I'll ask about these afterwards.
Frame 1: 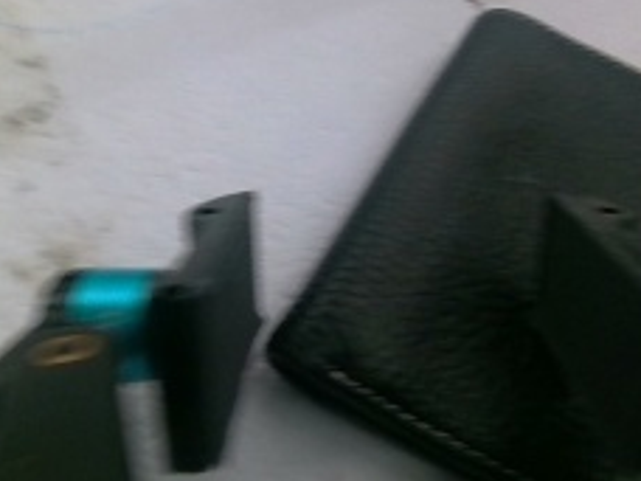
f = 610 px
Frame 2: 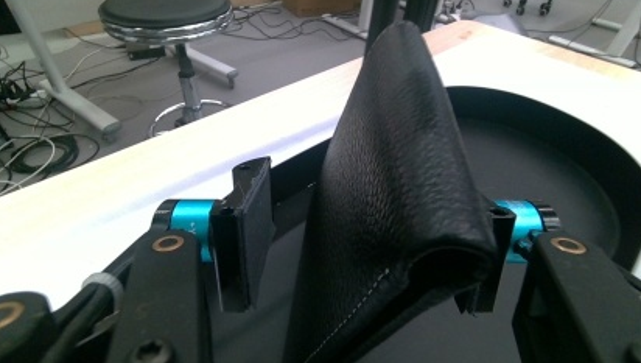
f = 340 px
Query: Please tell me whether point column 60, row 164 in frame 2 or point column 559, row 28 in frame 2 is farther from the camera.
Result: Point column 559, row 28 in frame 2
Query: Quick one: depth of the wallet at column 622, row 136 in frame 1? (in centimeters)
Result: About 13.4 centimetres
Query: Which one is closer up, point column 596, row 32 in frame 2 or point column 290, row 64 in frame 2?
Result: Point column 290, row 64 in frame 2
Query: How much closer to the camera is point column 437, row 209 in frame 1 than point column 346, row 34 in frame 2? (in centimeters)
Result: 205.8 centimetres
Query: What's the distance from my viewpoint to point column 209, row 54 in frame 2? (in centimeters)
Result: About 185.5 centimetres
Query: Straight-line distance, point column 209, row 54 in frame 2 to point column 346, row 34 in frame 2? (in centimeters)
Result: About 87.9 centimetres
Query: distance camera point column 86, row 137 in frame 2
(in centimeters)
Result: About 122.5 centimetres
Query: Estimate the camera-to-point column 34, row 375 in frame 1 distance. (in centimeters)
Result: About 6.2 centimetres
